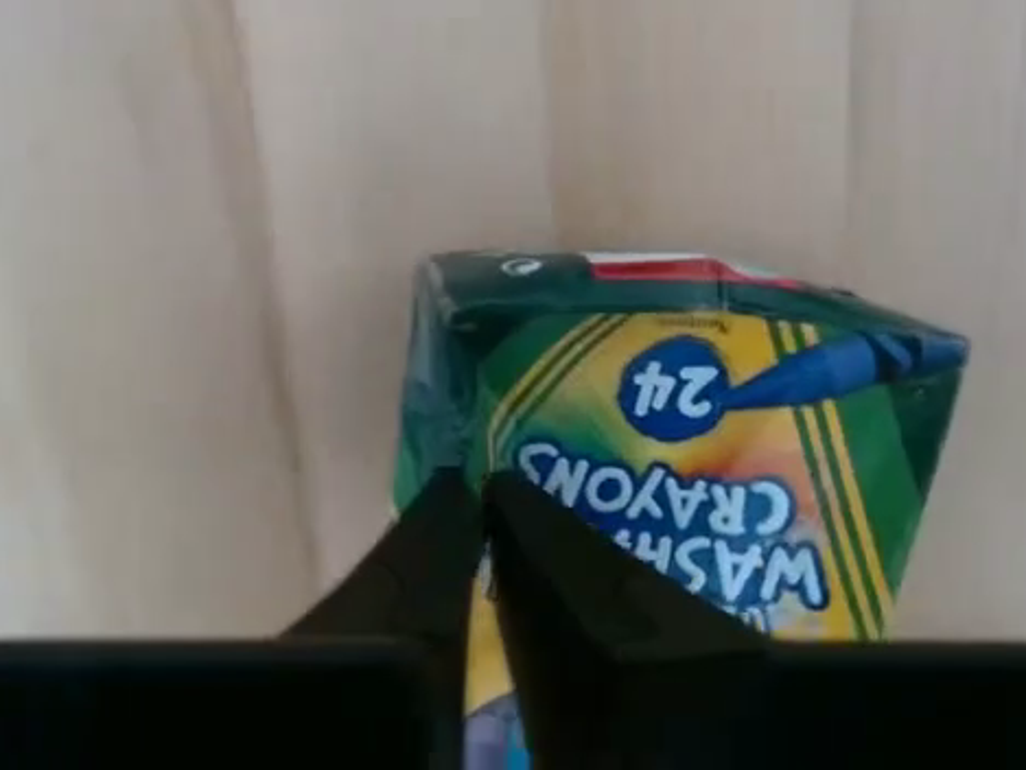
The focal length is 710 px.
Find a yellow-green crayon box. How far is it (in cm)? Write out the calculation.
Position in the image: (709, 399)
Opposite edges: (411, 340), (923, 498)
Size in the image = sqrt((923 - 411)^2 + (498 - 340)^2) = 536 px
Real size: about 7.7 cm
Distance from the camera = focal length * real size / size in the image = 710 * 7.7 / 536 = 10.2 cm
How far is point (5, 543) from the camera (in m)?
0.124
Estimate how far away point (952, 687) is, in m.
0.035
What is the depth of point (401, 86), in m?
0.105
